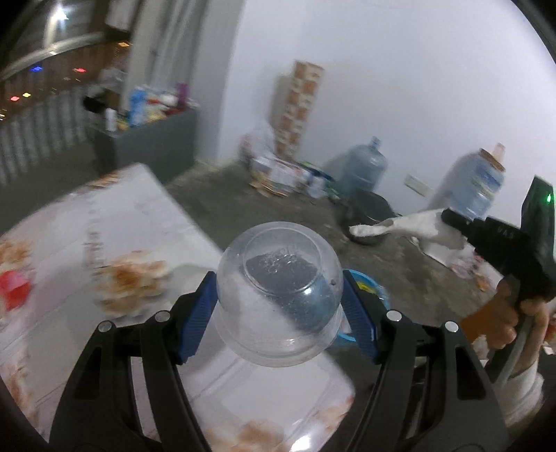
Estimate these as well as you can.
point (382, 109) distance from viewpoint = 114.7 centimeters.
front-most of point (414, 120), point (149, 60) = Point (149, 60).
point (268, 402) distance from viewpoint = 16.0 centimeters.
